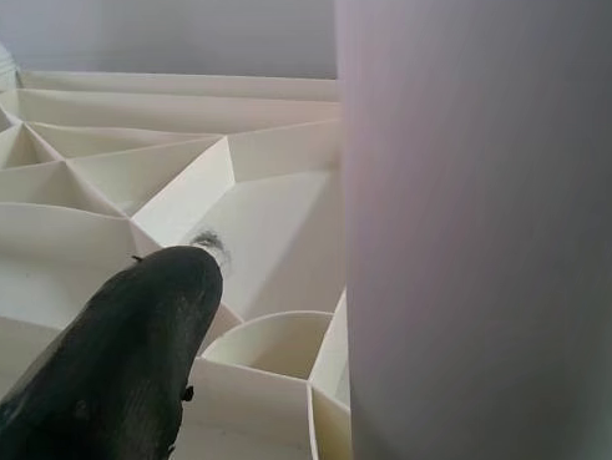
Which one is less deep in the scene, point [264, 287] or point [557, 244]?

point [557, 244]

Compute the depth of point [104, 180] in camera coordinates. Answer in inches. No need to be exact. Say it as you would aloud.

eleven inches

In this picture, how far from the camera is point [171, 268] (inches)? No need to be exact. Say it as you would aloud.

three inches

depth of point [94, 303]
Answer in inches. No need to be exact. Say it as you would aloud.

three inches

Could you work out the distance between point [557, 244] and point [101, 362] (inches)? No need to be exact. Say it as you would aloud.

two inches

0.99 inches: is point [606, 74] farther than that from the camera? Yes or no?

yes

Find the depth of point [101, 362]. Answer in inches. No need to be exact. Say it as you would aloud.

three inches

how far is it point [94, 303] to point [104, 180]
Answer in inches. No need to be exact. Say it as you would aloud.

nine inches

